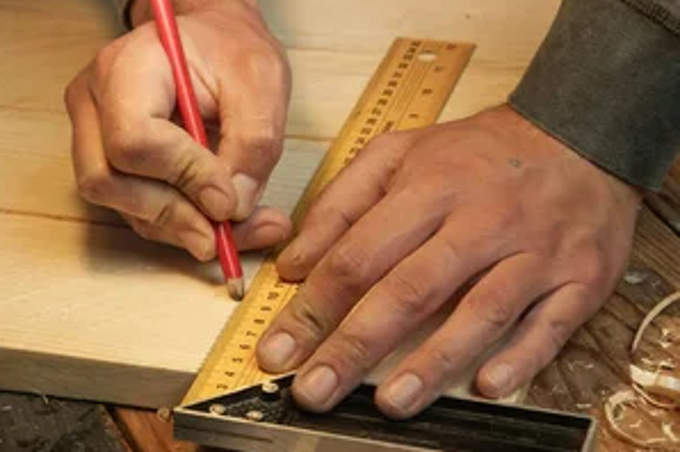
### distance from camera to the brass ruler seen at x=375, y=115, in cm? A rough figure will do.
It's 146 cm away.

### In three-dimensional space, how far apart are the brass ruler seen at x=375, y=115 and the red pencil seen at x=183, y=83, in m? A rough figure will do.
Around 0.15 m, point to point.

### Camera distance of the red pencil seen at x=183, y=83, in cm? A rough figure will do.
That's 134 cm.

